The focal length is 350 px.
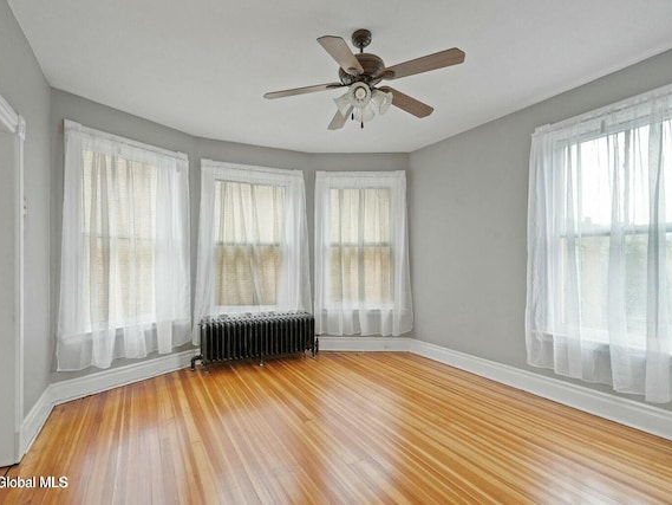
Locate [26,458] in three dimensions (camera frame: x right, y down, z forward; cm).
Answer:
(-200, 133, 217)

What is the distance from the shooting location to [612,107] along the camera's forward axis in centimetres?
282

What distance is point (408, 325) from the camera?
4.86 metres

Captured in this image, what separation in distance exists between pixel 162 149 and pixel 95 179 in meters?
0.79

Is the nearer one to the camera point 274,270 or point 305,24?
point 305,24

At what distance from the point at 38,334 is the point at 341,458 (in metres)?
2.49

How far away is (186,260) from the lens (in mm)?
3939

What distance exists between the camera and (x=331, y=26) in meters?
2.20

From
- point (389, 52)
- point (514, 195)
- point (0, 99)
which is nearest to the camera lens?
point (0, 99)

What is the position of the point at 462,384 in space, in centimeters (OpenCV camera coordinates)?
(131, 138, 364)

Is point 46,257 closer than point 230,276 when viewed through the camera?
Yes

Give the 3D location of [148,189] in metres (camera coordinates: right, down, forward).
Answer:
(-2.01, -0.67, 3.63)

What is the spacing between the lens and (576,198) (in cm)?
306

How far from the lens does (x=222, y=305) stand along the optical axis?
4337 millimetres

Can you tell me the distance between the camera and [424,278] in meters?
4.78

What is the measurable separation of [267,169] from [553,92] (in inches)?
127

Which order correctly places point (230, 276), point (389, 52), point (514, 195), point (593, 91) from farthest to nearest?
point (230, 276), point (514, 195), point (593, 91), point (389, 52)

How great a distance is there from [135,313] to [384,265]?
3.11m

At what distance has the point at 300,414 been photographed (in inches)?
113

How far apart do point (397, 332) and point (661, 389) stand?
273 centimetres

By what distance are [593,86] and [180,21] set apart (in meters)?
3.28

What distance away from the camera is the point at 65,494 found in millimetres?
1843

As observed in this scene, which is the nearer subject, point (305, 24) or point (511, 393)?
point (305, 24)
